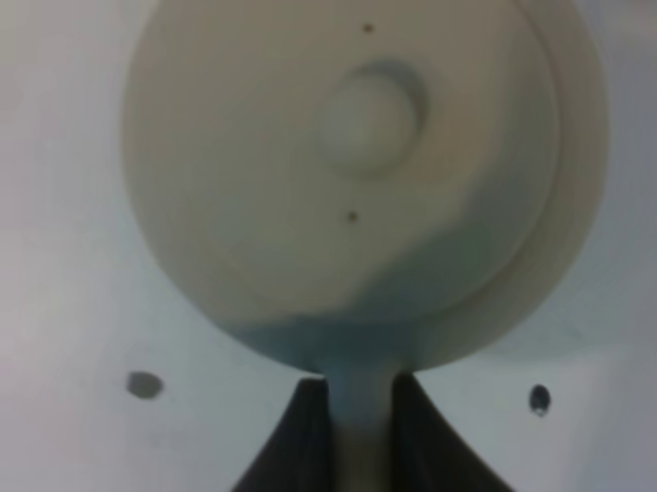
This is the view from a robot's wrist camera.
Question: What depth does the camera see the knobbed lid at pixel (370, 114) at?
(A) 0.09 m
(B) 0.16 m
Answer: B

Question: Report the point-to-point distance between pixel (332, 45) and the knobbed lid at pixel (370, 114). Answer in m.
Answer: 0.02 m

Question: please estimate depth for pixel (332, 45)
(A) 0.06 m
(B) 0.09 m
(C) 0.15 m
Answer: C

